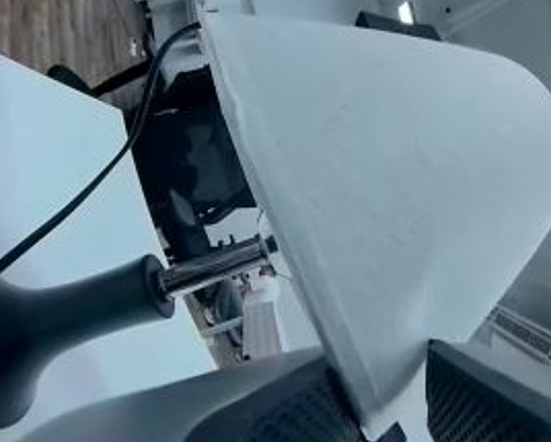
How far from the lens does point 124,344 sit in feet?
1.20

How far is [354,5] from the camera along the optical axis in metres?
3.63

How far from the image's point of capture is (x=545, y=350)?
214.2 centimetres

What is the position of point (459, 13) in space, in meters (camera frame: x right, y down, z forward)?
(1.756, -2.198, 2.401)

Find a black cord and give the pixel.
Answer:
[79, 202]

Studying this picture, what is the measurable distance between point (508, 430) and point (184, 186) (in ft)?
4.37

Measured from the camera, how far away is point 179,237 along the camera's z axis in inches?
77.80

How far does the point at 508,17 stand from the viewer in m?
1.84

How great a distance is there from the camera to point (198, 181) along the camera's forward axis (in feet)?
4.30

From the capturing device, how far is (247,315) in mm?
2469

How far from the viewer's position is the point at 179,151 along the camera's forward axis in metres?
1.30

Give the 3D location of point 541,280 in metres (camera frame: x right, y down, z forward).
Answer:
(2.675, 0.722, 2.422)
